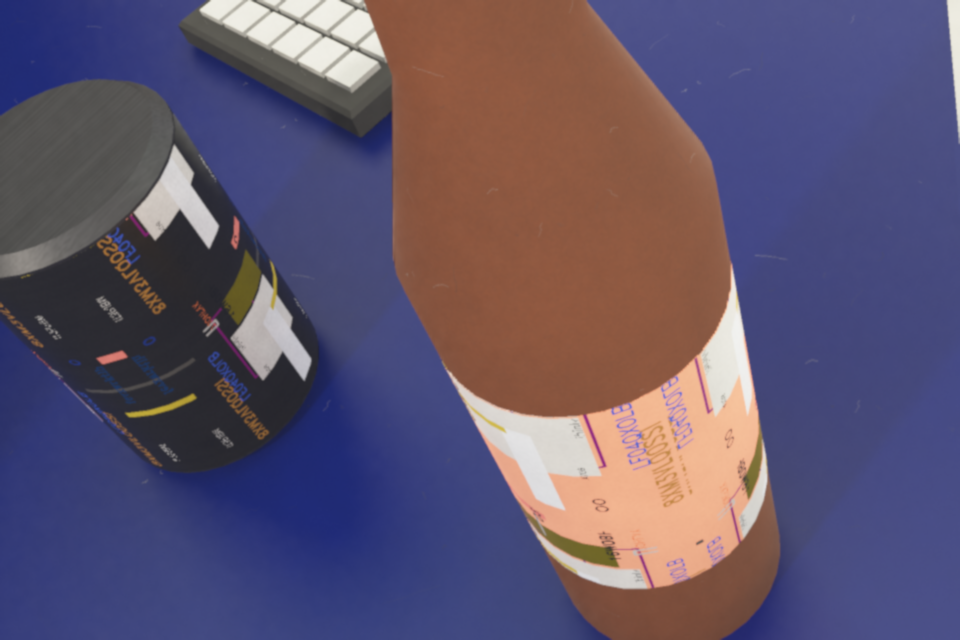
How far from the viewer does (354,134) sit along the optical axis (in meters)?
0.453

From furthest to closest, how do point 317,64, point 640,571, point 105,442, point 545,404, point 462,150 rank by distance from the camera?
point 317,64
point 105,442
point 640,571
point 545,404
point 462,150

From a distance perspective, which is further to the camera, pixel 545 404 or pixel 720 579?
pixel 720 579

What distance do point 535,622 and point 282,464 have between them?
103mm

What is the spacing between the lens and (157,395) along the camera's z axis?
13.09 inches

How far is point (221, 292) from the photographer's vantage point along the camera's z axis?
1.070ft

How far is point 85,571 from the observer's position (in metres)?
0.360

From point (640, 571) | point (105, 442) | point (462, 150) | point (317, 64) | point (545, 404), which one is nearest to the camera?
point (462, 150)

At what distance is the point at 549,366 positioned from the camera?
0.192 m

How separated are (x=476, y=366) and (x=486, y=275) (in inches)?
0.93

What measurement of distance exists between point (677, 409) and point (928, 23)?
0.256 meters

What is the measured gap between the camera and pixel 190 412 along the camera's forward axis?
0.342m

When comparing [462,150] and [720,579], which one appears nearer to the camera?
[462,150]

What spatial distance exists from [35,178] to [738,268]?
210 mm

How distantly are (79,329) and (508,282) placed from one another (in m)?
0.169

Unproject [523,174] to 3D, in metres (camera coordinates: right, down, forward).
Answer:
(0.007, -0.022, 0.170)

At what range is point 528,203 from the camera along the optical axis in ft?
0.568

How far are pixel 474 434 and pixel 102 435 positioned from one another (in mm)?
137

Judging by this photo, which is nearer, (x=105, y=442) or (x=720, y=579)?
(x=720, y=579)

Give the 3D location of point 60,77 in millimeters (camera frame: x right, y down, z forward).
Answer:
(-201, -116, 542)

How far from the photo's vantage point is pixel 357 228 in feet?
1.377

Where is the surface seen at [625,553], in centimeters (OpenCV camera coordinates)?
(3.2, 5.1, 24.7)

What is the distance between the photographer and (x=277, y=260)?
0.422 m
